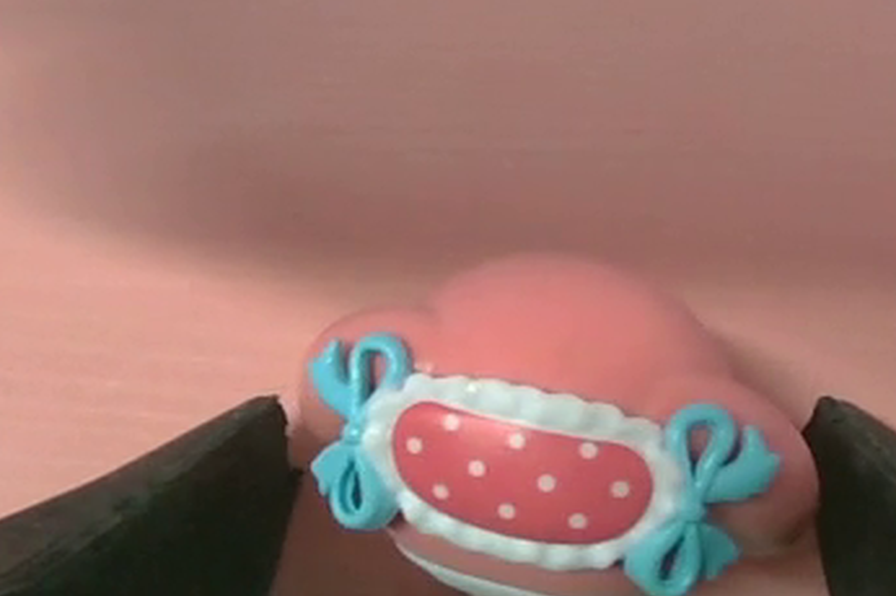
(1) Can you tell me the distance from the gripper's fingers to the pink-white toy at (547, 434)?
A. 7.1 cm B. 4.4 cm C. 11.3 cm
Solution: B
